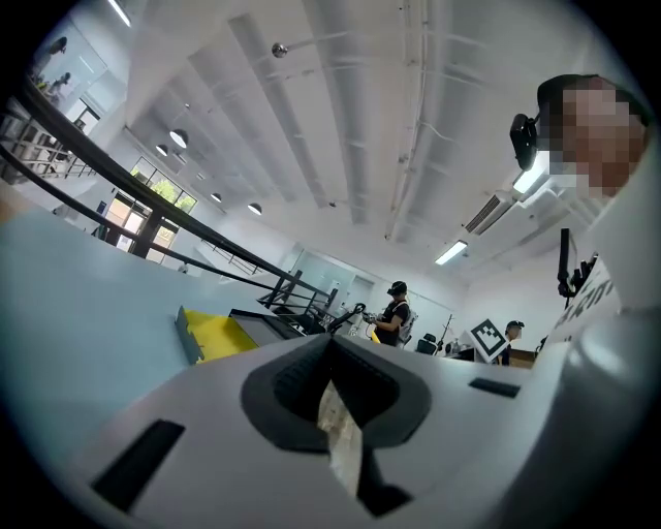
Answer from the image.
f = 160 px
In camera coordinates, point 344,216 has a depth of five hundred fourteen centimetres.
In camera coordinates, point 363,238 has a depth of four hundred eighty-eight centimetres.
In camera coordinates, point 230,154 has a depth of three hundred seventy-nine centimetres.
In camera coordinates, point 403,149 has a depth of one hundred ninety-seven centimetres.
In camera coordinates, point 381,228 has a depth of four hundred seventy-five centimetres.
